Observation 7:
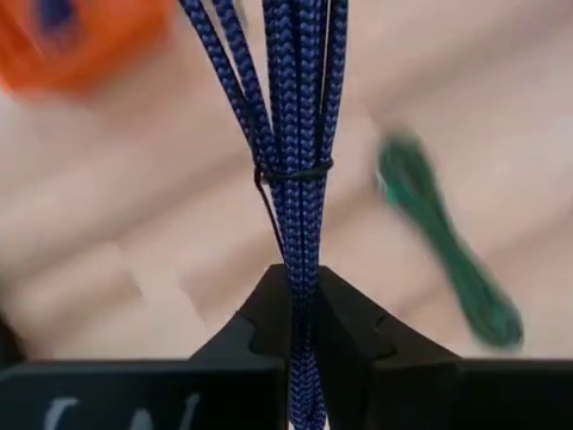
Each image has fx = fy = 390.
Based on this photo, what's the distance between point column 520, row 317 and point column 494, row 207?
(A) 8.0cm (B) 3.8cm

(A) 8.0cm

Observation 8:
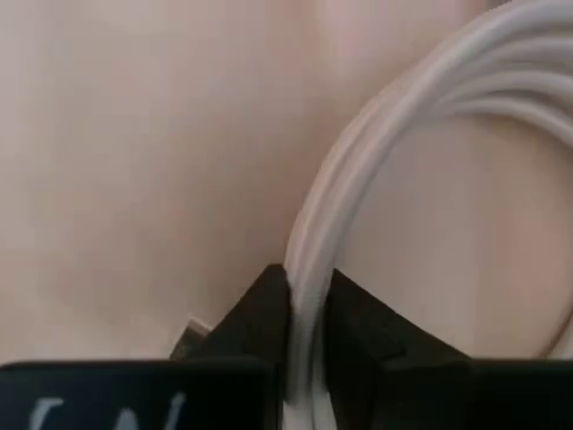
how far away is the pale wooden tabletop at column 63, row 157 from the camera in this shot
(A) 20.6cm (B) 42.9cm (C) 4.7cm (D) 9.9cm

(D) 9.9cm

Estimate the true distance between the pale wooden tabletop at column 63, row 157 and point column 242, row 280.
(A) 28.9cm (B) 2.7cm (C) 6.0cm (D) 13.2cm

(C) 6.0cm

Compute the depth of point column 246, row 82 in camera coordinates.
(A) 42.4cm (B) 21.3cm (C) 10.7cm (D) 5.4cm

(C) 10.7cm

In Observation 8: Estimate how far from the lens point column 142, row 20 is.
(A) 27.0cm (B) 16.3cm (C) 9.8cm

(C) 9.8cm

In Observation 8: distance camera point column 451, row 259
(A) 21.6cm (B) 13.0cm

(B) 13.0cm

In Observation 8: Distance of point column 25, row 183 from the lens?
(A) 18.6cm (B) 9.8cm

(B) 9.8cm

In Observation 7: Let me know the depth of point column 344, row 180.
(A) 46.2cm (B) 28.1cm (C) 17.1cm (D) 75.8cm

(B) 28.1cm

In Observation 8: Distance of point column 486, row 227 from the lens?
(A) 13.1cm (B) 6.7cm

(A) 13.1cm

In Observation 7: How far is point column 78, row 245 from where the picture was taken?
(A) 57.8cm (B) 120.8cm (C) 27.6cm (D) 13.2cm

(C) 27.6cm

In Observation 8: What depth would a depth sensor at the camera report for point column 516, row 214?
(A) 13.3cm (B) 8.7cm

(A) 13.3cm

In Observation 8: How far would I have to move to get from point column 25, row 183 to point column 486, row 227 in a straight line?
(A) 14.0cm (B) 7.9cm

(A) 14.0cm

